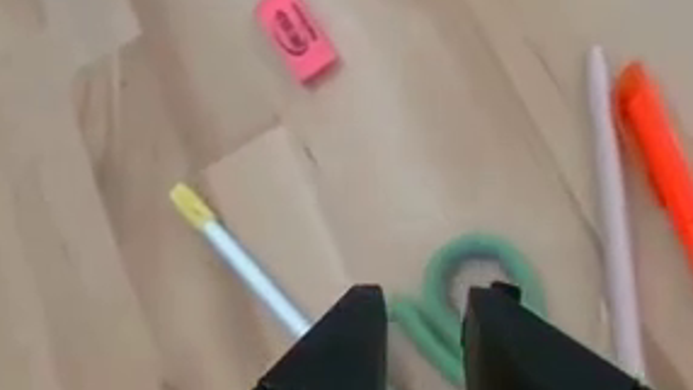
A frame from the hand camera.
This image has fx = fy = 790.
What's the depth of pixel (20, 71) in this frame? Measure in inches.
15.6 inches
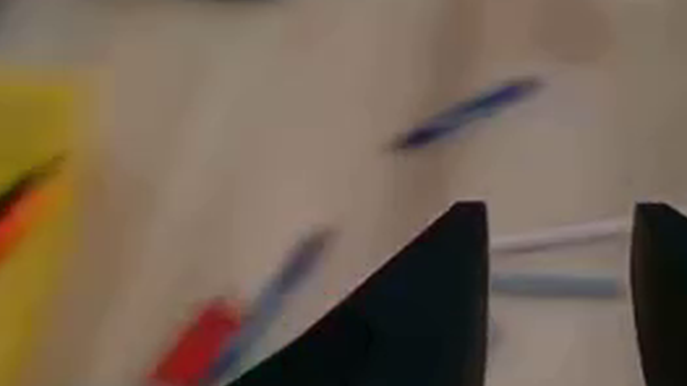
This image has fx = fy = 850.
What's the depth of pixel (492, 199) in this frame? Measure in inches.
17.2 inches
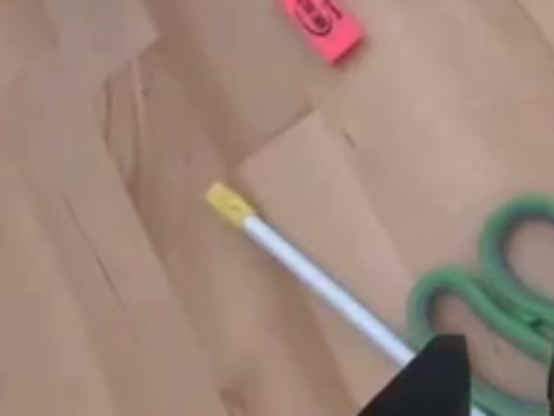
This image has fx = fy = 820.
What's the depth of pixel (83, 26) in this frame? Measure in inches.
16.3 inches
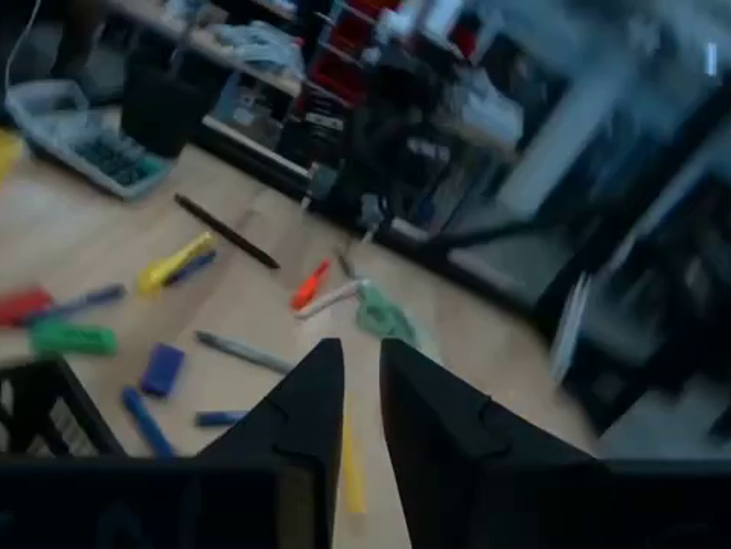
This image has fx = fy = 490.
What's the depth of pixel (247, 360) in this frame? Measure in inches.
14.7 inches
